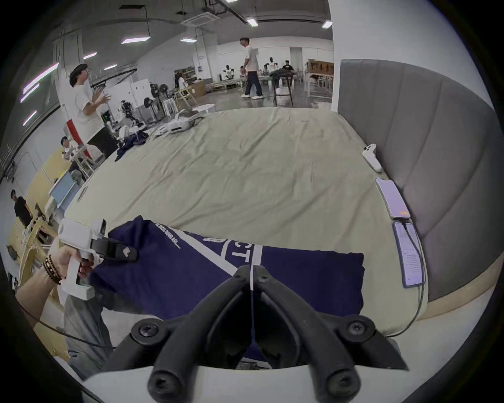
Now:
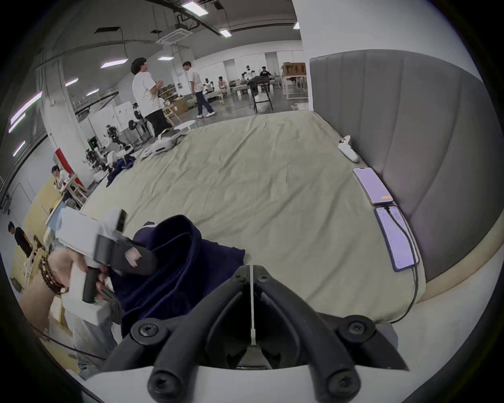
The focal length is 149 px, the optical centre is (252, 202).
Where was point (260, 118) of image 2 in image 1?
[283, 111]
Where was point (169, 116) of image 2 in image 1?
[186, 98]
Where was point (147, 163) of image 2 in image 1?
[161, 142]
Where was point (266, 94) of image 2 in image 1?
[288, 88]
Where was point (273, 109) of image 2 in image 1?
[293, 104]
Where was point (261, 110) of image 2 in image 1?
[280, 104]
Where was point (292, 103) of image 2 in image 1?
[312, 100]
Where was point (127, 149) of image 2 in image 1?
[139, 125]
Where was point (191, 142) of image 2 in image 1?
[210, 126]
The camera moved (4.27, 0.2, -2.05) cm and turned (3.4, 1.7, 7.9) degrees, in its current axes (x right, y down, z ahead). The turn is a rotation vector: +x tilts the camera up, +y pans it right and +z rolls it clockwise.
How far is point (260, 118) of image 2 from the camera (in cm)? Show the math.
In image 1: (283, 111)
Lens distortion: too large to triangulate
Estimated depth ≈ 86.1 cm
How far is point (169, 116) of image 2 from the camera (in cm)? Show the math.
In image 1: (186, 98)
Lens distortion: too large to triangulate
Estimated depth ≈ 411.5 cm
